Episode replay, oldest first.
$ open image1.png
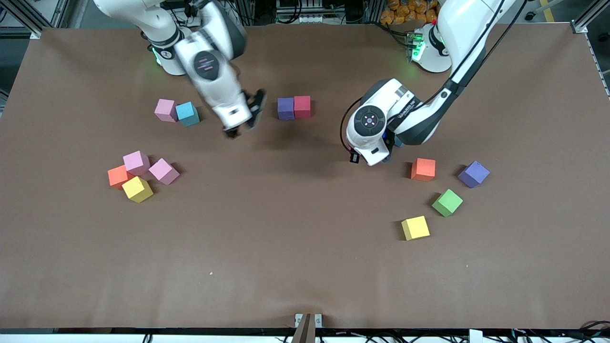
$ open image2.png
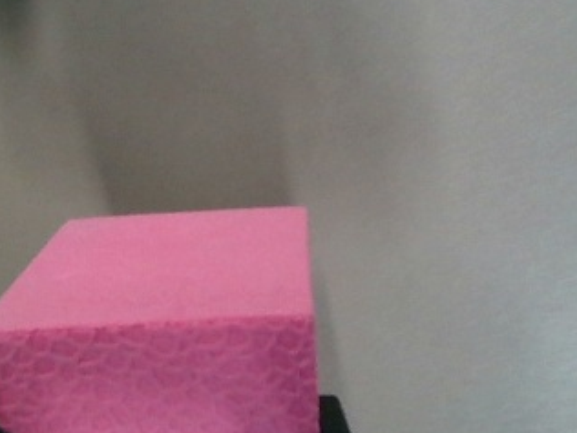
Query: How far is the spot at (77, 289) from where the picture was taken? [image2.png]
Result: About 136 mm.
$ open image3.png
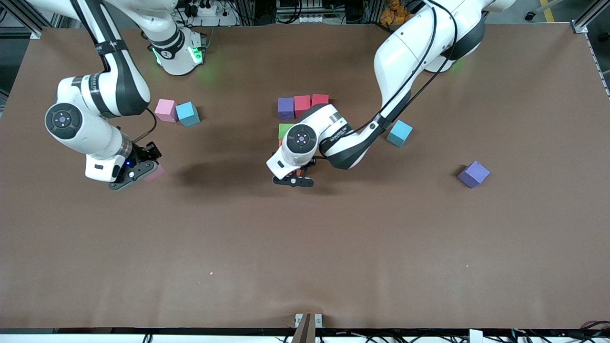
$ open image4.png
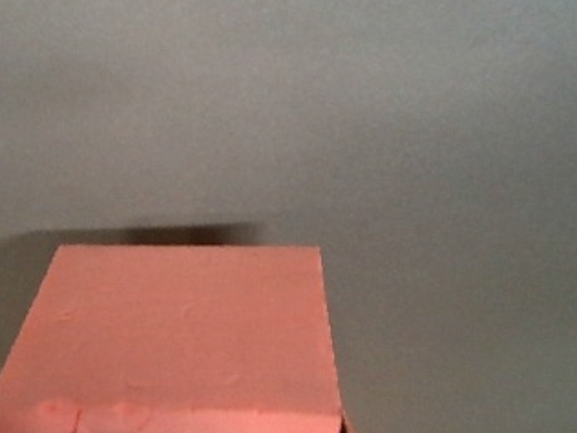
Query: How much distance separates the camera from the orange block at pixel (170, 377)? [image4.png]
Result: About 127 mm.
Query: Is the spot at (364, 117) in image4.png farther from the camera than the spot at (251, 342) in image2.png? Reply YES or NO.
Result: YES.
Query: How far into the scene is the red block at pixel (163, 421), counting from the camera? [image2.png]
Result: About 126 mm.
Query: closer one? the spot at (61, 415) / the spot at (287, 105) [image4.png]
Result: The spot at (61, 415).
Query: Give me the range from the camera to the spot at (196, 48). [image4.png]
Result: About 173 mm.
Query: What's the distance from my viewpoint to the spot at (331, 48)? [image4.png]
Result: About 181 mm.
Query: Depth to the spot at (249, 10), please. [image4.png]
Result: About 172 mm.
